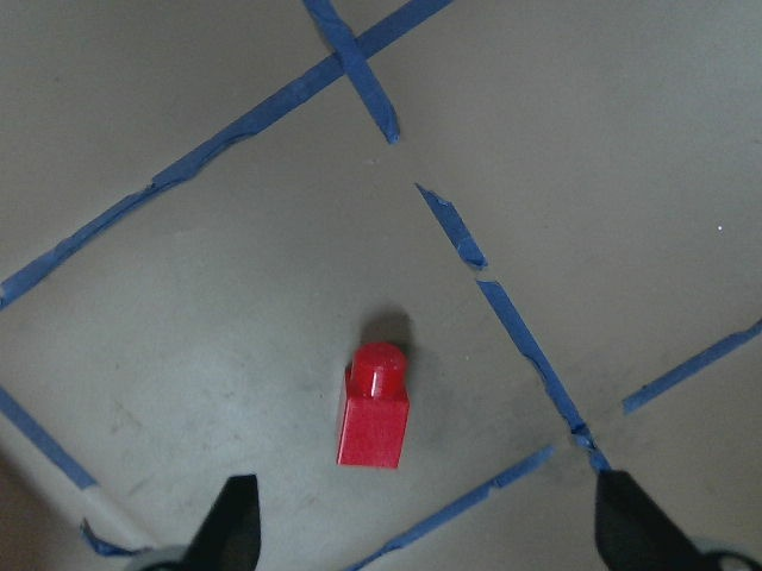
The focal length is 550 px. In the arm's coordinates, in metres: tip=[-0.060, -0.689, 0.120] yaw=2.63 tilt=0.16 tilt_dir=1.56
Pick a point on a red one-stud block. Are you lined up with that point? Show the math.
Red one-stud block: at (374, 395)
Going straight down, the gripper lands at: (391, 354)
Gap right in the image ≈ -0.010 m
Gap up in the image ≈ -0.016 m
Image right, in the arm's axes = (cos(yaw), sin(yaw)) = (cos(2.63), sin(2.63)) = (-0.872, 0.490)
Image up, in the arm's axes = (-sin(yaw), cos(yaw)) = (-0.490, -0.872)
Move = gap right * image right + gap up * image up = -0.010 * (-0.872, 0.490) + (-0.016) * (-0.490, -0.872) = (0.017, 0.009) m
Goal = tip + move = (-0.060, -0.689) + (0.017, 0.009) = (-0.043, -0.680) m
Distance to move = sqrt(0.017^2 + 0.009^2) = 0.019 m
Lined up (within 0.02 m)? 0.019 < 0.02, so yes
